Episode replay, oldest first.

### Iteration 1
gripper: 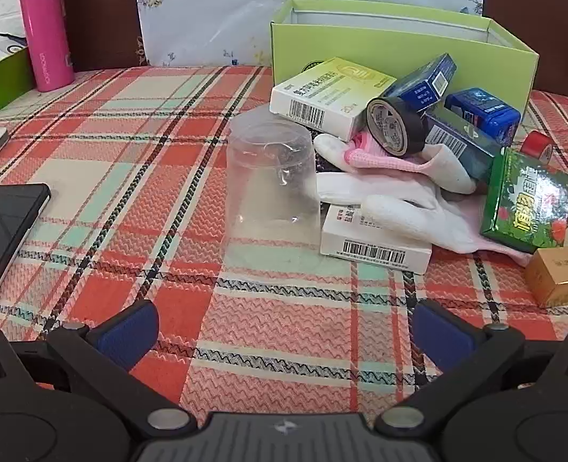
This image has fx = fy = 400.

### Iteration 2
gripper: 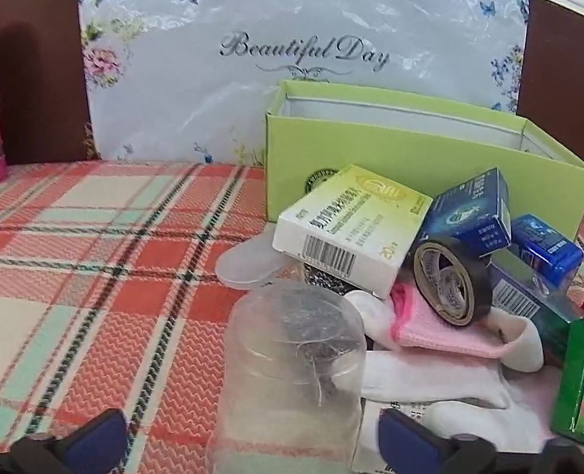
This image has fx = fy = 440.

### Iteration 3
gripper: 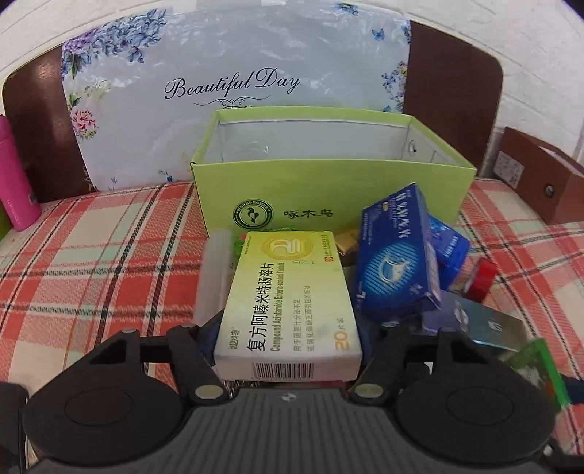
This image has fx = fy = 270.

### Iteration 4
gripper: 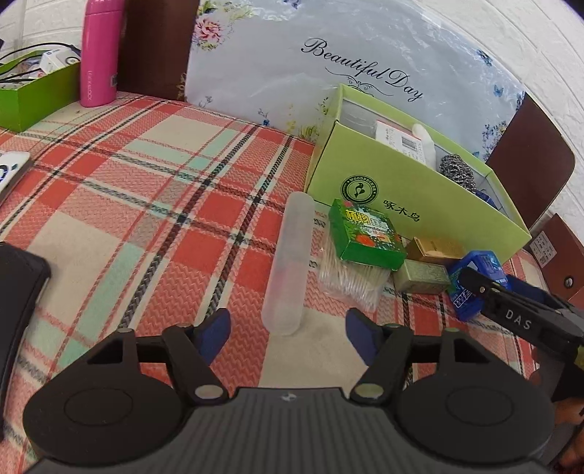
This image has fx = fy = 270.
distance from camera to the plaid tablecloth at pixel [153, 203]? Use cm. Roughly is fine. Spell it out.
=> Twenty-one centimetres
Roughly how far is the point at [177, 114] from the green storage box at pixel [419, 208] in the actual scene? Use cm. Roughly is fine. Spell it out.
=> Thirty-two centimetres
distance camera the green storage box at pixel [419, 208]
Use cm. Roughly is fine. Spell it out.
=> Twenty-five centimetres
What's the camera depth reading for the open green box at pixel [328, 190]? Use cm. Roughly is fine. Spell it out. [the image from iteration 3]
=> Twenty-three centimetres
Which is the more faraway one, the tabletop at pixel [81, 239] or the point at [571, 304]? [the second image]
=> The tabletop at pixel [81, 239]
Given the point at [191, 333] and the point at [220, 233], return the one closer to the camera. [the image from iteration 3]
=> The point at [191, 333]
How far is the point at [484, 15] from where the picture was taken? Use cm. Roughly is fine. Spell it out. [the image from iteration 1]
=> Forty-three centimetres
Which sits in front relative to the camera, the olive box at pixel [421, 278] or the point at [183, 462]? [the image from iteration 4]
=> The point at [183, 462]
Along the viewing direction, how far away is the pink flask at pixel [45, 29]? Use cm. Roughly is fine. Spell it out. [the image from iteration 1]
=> Forty-four centimetres
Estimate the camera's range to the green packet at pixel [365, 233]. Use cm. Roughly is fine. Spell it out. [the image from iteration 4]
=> Twenty-two centimetres
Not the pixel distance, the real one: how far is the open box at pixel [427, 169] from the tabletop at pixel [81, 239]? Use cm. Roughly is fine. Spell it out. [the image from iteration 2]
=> Twenty-seven centimetres
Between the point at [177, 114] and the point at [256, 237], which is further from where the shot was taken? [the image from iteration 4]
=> The point at [177, 114]
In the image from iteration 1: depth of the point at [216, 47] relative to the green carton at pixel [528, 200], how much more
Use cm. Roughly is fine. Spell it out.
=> Twenty-nine centimetres
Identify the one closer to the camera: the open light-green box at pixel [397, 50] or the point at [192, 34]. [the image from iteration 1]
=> The open light-green box at pixel [397, 50]
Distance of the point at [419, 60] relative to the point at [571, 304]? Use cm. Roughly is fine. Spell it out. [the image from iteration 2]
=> Thirty centimetres
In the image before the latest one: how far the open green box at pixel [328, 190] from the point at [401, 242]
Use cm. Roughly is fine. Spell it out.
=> Nine centimetres
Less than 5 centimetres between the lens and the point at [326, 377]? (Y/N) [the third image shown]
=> N
